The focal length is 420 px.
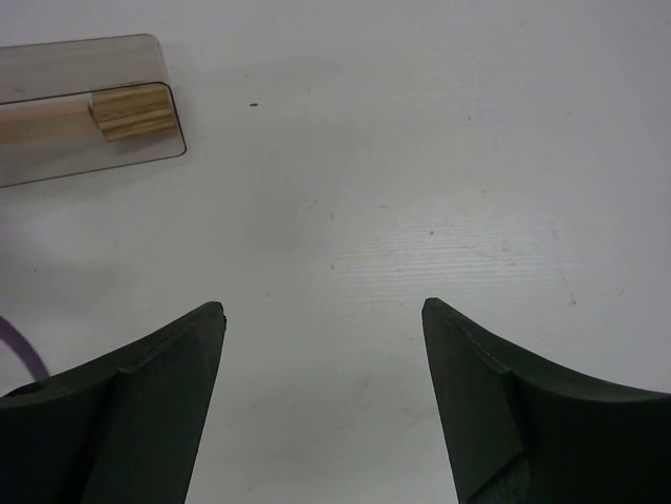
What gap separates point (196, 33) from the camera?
1.297 feet

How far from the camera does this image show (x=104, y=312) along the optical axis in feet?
1.183

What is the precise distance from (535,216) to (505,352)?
284 mm

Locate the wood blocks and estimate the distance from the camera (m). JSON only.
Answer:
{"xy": [132, 110], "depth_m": 0.354}

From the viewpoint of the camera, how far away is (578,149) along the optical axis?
34.7 cm

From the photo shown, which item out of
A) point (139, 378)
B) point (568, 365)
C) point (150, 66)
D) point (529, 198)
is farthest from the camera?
point (150, 66)

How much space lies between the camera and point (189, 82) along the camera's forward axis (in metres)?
0.388

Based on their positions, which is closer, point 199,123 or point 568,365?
point 568,365

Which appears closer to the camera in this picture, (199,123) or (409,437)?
(409,437)

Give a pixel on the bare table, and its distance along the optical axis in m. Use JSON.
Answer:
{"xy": [419, 159], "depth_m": 0.357}

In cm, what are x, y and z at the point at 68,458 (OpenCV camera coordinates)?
(-4.2, 3.2, 6.5)

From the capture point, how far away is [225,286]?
1.163 feet

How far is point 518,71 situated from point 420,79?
8.5 cm

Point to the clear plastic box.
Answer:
(63, 59)

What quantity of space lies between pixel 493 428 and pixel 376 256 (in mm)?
266

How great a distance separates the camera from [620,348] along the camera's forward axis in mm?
319

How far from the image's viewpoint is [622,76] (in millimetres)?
353

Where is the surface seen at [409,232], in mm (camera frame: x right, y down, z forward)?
(60, -19, 348)

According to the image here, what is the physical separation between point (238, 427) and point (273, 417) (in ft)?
0.098

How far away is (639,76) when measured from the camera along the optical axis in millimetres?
352
